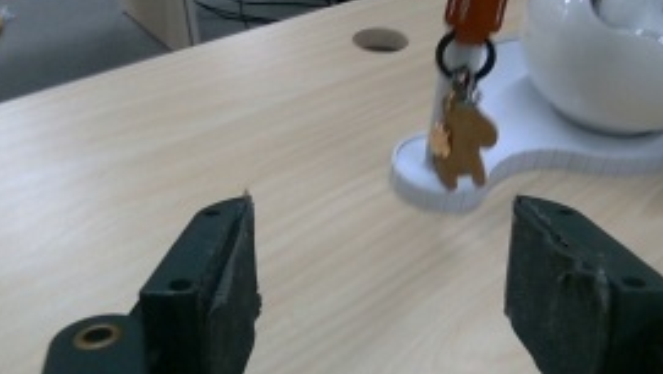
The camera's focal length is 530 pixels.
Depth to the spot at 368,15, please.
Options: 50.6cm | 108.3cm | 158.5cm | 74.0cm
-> 50.6cm
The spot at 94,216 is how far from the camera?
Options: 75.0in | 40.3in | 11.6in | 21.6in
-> 11.6in
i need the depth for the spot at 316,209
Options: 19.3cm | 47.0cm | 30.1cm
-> 30.1cm
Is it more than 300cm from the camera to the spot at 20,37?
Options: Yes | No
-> No
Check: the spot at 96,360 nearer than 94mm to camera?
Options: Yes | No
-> Yes
